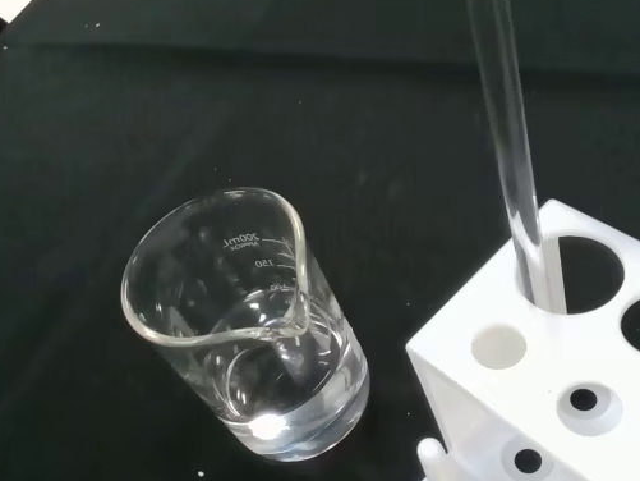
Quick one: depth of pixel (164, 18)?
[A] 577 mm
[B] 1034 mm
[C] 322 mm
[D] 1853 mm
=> [A]
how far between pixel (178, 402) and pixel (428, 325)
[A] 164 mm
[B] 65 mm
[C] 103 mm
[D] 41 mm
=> [A]
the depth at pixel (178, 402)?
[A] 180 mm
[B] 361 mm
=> [B]
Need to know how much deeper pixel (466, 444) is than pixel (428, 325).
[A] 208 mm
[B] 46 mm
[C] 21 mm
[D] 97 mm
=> [B]
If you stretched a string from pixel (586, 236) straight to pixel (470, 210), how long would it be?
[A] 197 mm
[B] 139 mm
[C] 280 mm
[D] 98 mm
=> [B]
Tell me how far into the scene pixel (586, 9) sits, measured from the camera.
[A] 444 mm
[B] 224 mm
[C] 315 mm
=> [A]
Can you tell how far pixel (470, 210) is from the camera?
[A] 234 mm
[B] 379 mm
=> [B]
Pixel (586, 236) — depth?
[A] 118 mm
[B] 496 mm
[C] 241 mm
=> [C]
